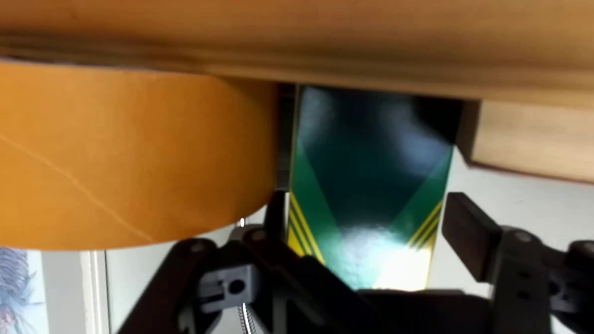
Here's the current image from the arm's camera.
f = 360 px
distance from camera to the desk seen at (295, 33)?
Roughly 7.6 cm.
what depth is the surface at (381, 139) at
It's about 12.6 cm away.
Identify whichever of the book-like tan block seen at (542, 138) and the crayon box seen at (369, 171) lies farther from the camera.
Probably the crayon box.
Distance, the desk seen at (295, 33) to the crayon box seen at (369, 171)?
Estimated: 6.7 cm.
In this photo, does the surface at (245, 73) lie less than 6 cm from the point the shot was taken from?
no
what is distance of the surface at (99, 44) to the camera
Its depth is about 10.3 cm.
